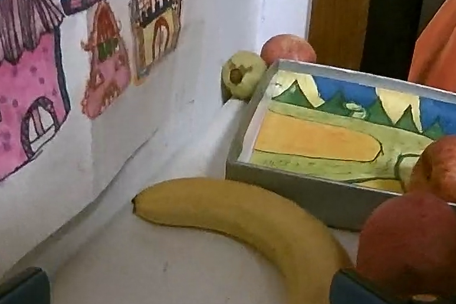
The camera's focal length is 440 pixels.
Q1. How wide does the pale fruit @ [243, 69] measure?
A1. About 0.041 metres.

Q2. Order the banana @ [259, 218] and the pale fruit @ [243, 69] by distance to the camera: which is closest?
A2. The banana.

Q3. If you measured from the camera, would the red apple @ [285, 45] or the grey tray be closer?
A3. The grey tray.

Q4. Tell me the distance between the grey tray @ [344, 205] and the red apple @ [285, 45].
A4. About 0.285 metres.

